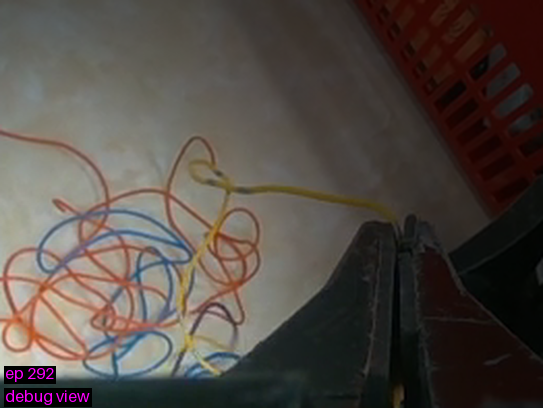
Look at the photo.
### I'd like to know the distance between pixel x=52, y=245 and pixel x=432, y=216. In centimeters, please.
24.2

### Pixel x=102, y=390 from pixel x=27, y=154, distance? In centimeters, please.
44.8

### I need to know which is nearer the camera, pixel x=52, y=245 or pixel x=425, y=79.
pixel x=52, y=245

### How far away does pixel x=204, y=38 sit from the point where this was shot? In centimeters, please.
53.2

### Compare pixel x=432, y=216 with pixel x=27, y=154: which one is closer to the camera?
pixel x=27, y=154

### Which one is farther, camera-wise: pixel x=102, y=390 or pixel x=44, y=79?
pixel x=44, y=79

